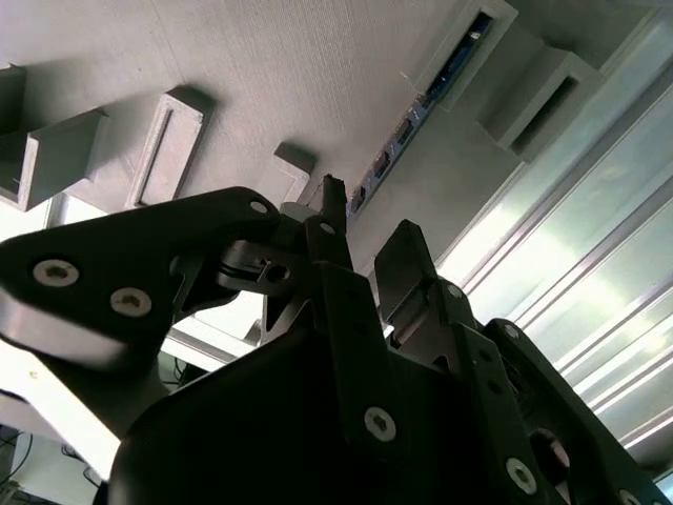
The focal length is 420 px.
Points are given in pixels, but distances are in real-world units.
Pixel (69,145) and pixel (273,315): distance?
120 millimetres
Pixel (69,145) and pixel (29,396): which is further from the camera?
Pixel (69,145)
Need depth of pixel (85,264) from the camera.
70 millimetres
distance pixel (19,282) and pixel (576,281)
223 millimetres
Who is nearer to the camera, pixel (504,183) or pixel (19,282)?
Pixel (19,282)
Please give distance of pixel (504,183) from pixel (29,396).
177 millimetres
